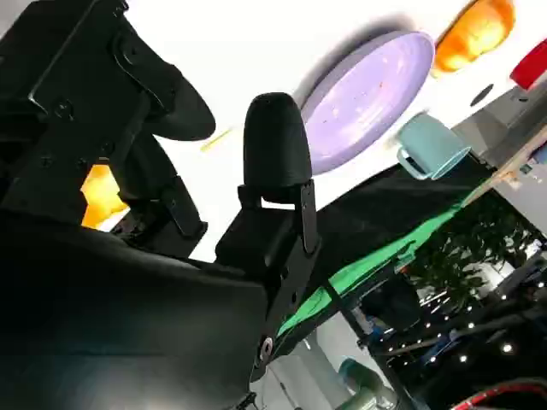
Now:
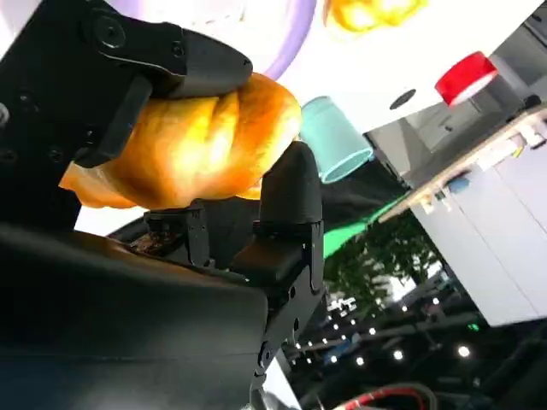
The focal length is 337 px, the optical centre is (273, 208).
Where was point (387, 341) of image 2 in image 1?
[490, 334]
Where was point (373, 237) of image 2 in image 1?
[455, 224]
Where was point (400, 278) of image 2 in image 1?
[493, 264]
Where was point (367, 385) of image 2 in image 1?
[476, 384]
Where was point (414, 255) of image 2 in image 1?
[506, 237]
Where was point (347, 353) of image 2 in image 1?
[446, 351]
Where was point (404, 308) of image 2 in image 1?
[503, 296]
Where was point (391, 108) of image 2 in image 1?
[471, 104]
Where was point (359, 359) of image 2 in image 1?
[462, 356]
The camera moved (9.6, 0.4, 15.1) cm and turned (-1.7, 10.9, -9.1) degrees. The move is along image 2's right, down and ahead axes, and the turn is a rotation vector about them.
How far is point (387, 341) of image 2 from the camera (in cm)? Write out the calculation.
In image 1: (490, 334)
Lens distortion: small
With the camera's turn undone = (490, 334) rotated by (1.7, -10.9, 9.1) degrees = (388, 337)
Disparity in y = 337 - 341 = -4 px, too small to triangulate
Depth ≈ 465.5 cm
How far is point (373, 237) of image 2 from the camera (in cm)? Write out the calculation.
In image 1: (455, 224)
Lens distortion: small
With the camera's turn undone = (455, 224) rotated by (1.7, -10.9, 9.1) degrees = (375, 235)
Disparity in x = 375 - 373 = 2 px, too small to triangulate
Depth ≈ 428.3 cm
